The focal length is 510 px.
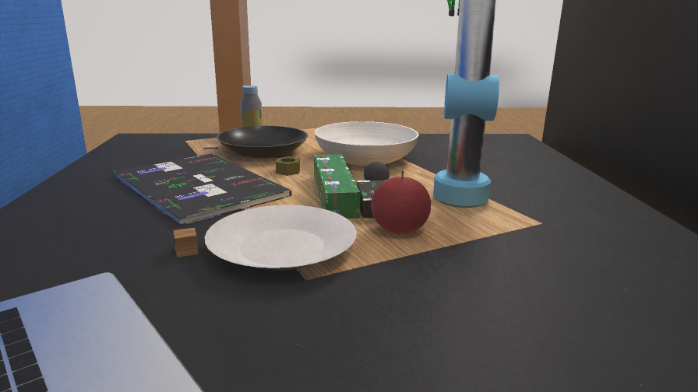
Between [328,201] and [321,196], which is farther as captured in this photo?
[321,196]

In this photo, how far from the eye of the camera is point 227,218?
1.999 ft

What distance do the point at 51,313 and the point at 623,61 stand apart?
2.934 feet

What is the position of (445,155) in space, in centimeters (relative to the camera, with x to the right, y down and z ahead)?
(18.3, -7.6, 96.5)

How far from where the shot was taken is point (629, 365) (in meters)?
0.40

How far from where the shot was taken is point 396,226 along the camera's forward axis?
600 millimetres

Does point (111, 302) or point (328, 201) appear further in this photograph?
point (328, 201)

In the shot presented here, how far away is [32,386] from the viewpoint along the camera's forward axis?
34.9 centimetres

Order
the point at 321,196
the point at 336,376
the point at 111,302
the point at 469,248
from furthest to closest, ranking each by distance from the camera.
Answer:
the point at 321,196 > the point at 469,248 > the point at 111,302 > the point at 336,376

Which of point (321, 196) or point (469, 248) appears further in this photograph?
point (321, 196)

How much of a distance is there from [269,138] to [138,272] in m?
0.53

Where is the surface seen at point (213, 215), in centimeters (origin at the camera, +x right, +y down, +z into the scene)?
(-17.9, 2.5, 66.8)

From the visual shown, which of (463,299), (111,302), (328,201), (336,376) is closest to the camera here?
(336,376)

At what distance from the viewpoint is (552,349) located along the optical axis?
418mm

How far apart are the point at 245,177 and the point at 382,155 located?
8.82 inches

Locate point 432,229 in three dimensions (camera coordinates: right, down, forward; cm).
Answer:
(10.5, 4.3, 64.0)

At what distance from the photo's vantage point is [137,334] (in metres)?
0.41

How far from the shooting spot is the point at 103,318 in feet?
1.41

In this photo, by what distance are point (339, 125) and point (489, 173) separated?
0.30 m

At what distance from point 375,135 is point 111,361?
0.70 meters

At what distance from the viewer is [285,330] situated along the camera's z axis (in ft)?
1.43

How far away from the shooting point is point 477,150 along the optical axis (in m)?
0.70

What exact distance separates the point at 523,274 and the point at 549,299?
48 mm
